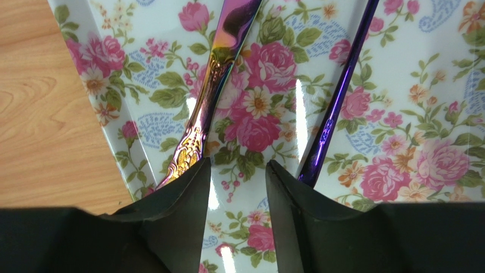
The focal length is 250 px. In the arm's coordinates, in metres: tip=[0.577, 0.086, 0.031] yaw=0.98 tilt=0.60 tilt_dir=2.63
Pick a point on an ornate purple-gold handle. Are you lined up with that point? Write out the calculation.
Ornate purple-gold handle: pixel (213, 85)
Where the gripper would land if lowered straight down: (239, 159)
Error right in the picture ~ -0.013 m
Error up in the picture ~ 0.047 m
Picture right, in the arm's axes = (cos(yaw), sin(yaw)) = (cos(0.98), sin(0.98)) = (0.557, 0.830)
Picture up, in the arm's axes = (-sin(yaw), cos(yaw)) = (-0.830, 0.557)
Move = error right * picture right + error up * picture up = -0.013 * (0.557, 0.830) + 0.047 * (-0.830, 0.557) = (-0.046, 0.015) m
New position = tip + move = (0.577, 0.086) + (-0.046, 0.015) = (0.531, 0.101) m
Distance to move = sqrt((-0.046)**2 + 0.015**2) = 0.048 m
Lined up (within 0.02 m)? 0.048 >= 0.02, so no
